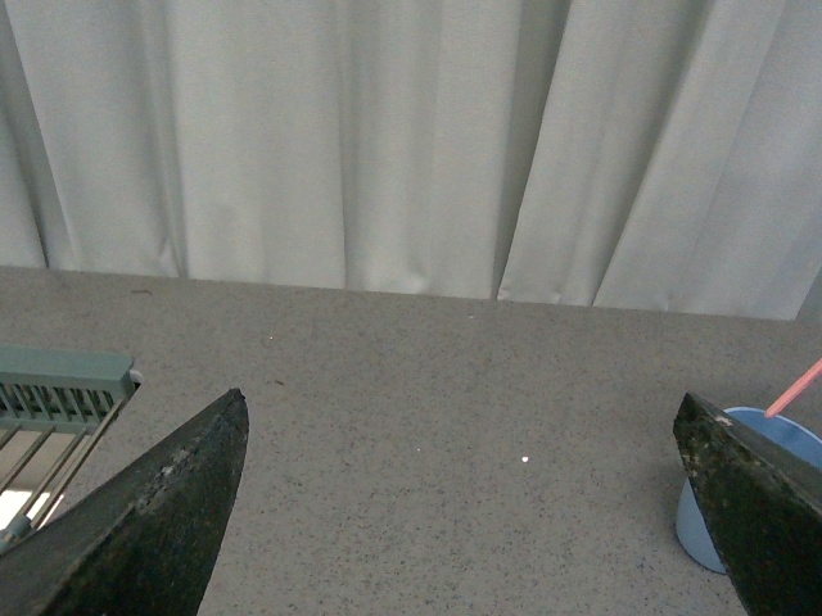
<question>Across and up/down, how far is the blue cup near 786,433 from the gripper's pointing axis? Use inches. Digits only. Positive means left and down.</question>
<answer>(-10.1, 7.1)</answer>
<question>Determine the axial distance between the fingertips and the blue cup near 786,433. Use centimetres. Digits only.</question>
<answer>19.1</answer>
